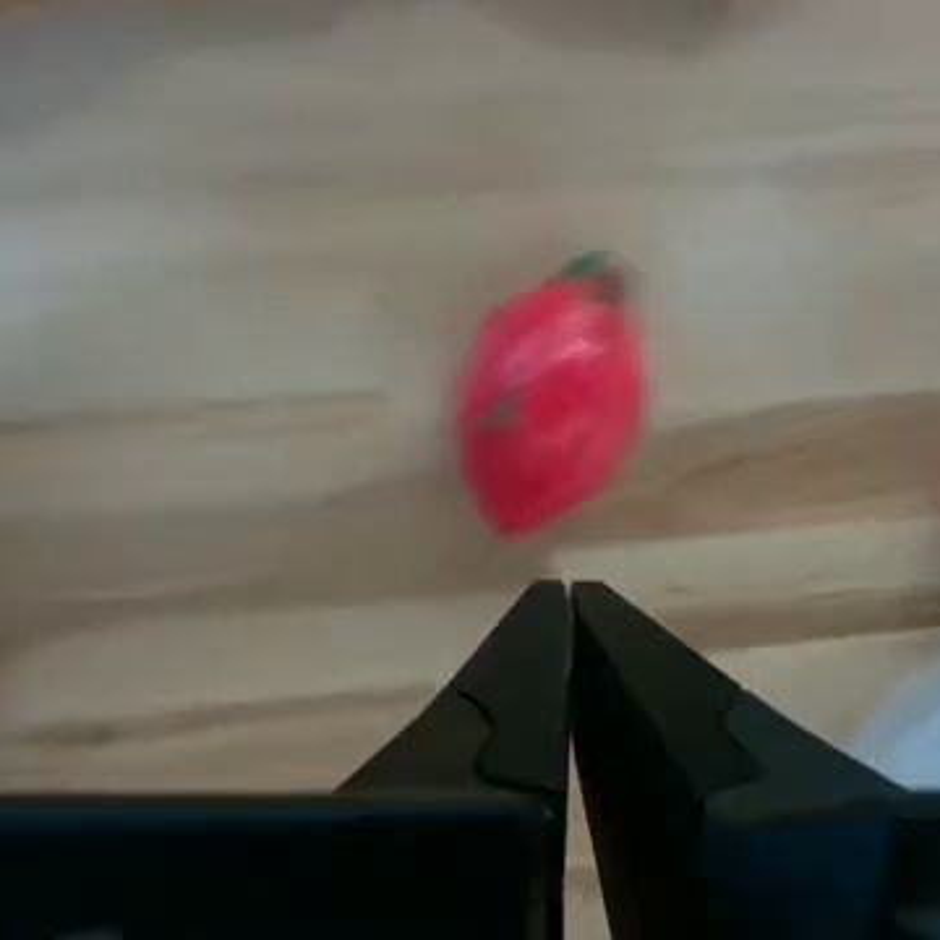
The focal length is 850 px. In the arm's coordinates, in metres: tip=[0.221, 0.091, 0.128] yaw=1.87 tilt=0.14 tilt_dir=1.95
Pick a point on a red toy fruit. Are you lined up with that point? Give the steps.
Red toy fruit: pixel (554, 374)
Spot straight below the gripper: (489, 415)
Offset right in the image ≈ 0.016 m
Offset up in the image ≈ 0.010 m
Image right, in the arm's axes = (cos(yaw), sin(yaw)) = (cos(1.87), sin(1.87)) = (-0.295, 0.956)
Image up, in the arm's axes = (-sin(yaw), cos(yaw)) = (-0.956, -0.295)
Move = offset right × image right + offset up × image up = 0.016 × (-0.295, 0.956) + 0.010 × (-0.956, -0.295) = (-0.014, 0.012) m
Target = tip + move = (0.221, 0.091) + (-0.014, 0.012) = (0.207, 0.103) m
Distance to move = √((-0.014)² + 0.012²) = 0.018 m
Lined up (within 0.02 m)? 0.018 < 0.02, so yes
